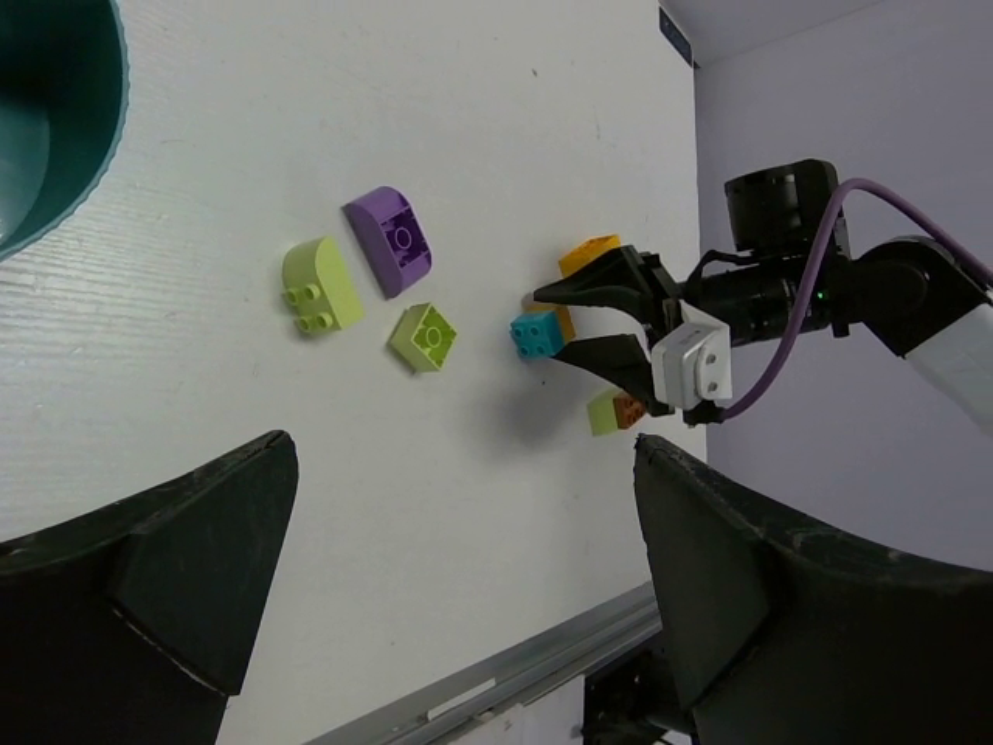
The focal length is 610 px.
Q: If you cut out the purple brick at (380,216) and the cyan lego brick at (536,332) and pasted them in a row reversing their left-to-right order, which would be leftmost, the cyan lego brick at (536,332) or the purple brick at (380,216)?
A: the cyan lego brick
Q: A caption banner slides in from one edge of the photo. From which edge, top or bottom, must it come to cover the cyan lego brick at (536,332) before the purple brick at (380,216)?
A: bottom
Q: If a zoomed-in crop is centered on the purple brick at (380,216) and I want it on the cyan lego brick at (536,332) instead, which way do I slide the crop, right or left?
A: right
